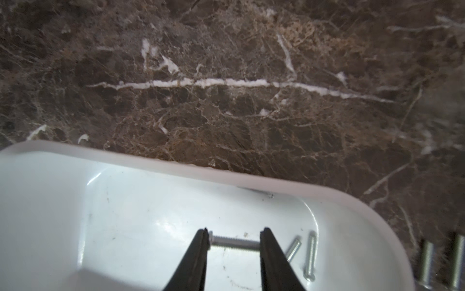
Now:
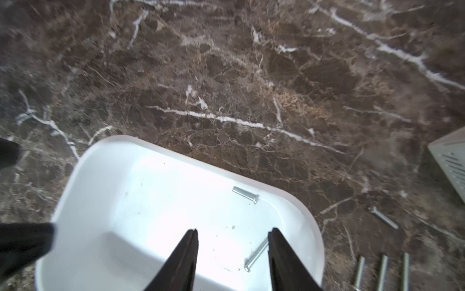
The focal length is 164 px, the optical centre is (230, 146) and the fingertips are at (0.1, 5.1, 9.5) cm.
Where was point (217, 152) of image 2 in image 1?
[205, 135]
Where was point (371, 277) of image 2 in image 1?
[441, 264]
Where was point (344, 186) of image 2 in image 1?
[396, 149]
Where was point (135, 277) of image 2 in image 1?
out of view
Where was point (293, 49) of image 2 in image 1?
out of view
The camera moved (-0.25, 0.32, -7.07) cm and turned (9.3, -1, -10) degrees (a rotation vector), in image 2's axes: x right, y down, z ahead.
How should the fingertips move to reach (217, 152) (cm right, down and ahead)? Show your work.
In image 1: (205, 135)
Lens distortion: small
Corrected for the turn = (205, 135) rotated by (-9.3, 1, 10) degrees = (208, 158)
Parallax in x = 208 - 217 = -9 px, too small to triangulate
Depth by eye ~ 22.1 cm
Right of the camera = (x - centre x) * depth / focal length = (217 - 230) * 22.1 / 164 = -1.8 cm
Down from the camera = (y - centre y) * depth / focal length = (152 - 146) * 22.1 / 164 = 0.8 cm
Offset = (right, down, depth) - fingertips = (-1.8, 0.8, 22.1) - (0.1, 5.1, 9.5) = (-1.9, -4.3, 12.6) cm
Between the fingers? no
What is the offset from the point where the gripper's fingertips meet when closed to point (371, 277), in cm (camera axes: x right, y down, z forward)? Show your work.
In image 1: (441, 264)
Lens distortion: small
Corrected for the turn = (441, 264) rotated by (-9.3, 1, 10) degrees = (456, 359)
Parallax in x = 456 - 371 = 85 px
Pixels from centre = 456 - 230 = 226 px
Depth = (focal length * move right - pixels from centre * move ahead) / parallax = (164 * (-0.25) - 226 * (-7.07)) / 85 = (-41 - (-1597.82)) / 85 = 1556.82 / 85 = 18.3 cm
Right of the camera ~ 15.9 cm
Down from the camera ~ 13.7 cm
Offset = (right, down, depth) - fingertips = (15.9, 13.7, 18.3) - (0.1, 5.1, 9.5) = (15.8, 8.6, 8.8) cm
Between the fingers? no
